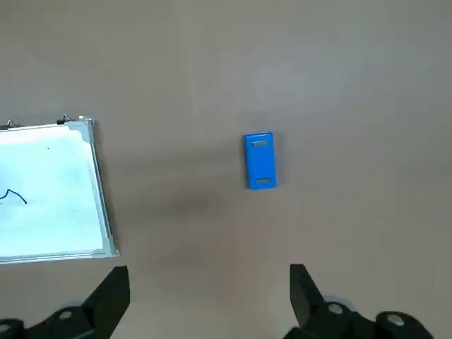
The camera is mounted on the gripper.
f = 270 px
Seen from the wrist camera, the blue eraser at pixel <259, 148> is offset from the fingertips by 0.068 m to the right.
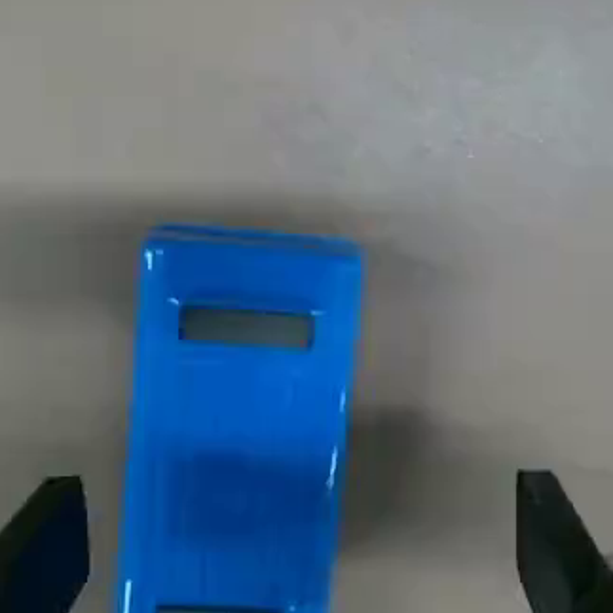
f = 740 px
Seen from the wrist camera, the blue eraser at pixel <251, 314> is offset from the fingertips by 0.014 m to the left.
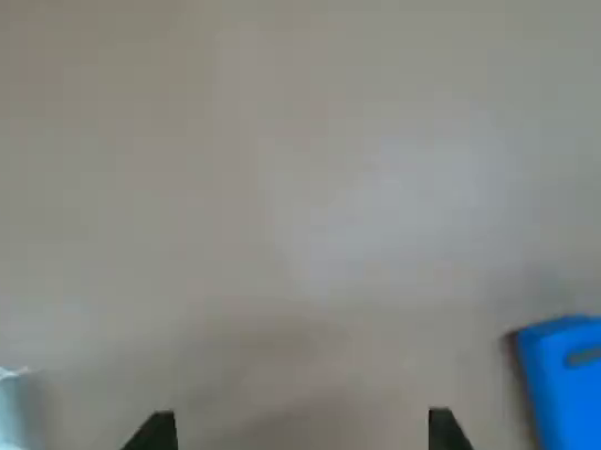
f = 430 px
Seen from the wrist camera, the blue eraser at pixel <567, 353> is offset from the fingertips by 0.161 m to the right.
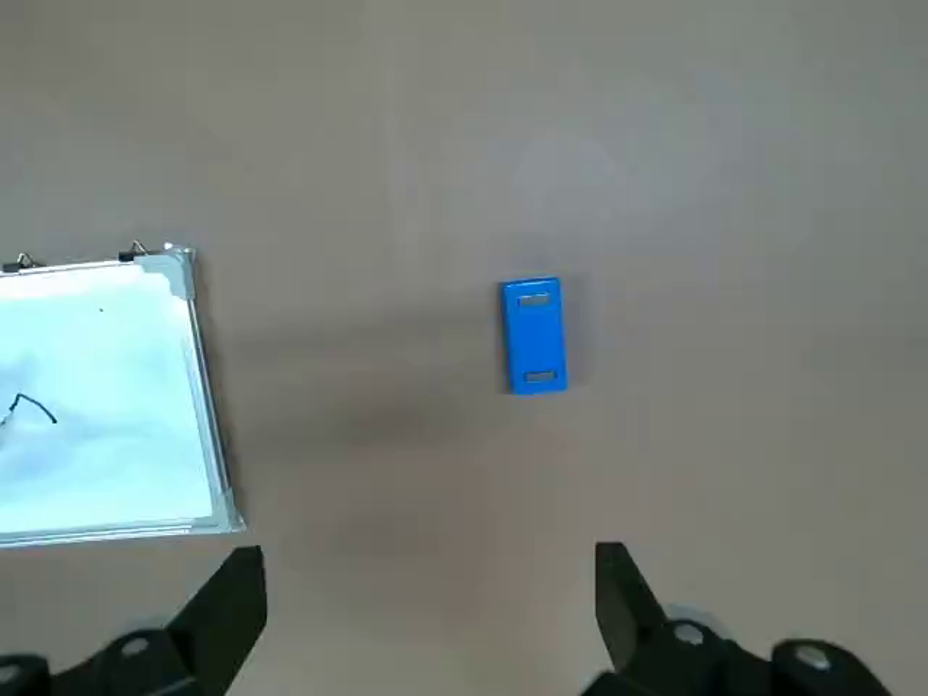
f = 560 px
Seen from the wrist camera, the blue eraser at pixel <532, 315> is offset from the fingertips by 0.069 m to the right.
